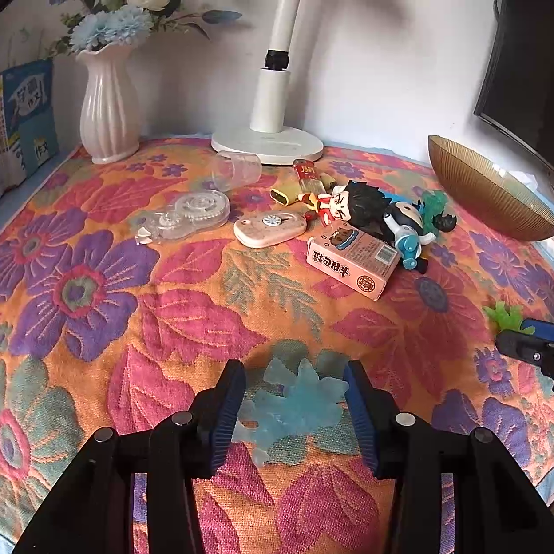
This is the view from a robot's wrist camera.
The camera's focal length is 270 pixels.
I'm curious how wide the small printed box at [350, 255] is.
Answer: I'd put it at 5.5 centimeters.
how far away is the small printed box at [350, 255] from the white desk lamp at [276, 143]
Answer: Approximately 23.7 centimeters.
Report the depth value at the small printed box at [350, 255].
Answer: Depth: 17.1 centimeters.
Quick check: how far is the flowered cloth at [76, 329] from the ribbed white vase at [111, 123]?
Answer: Somewhere around 27.5 centimeters.
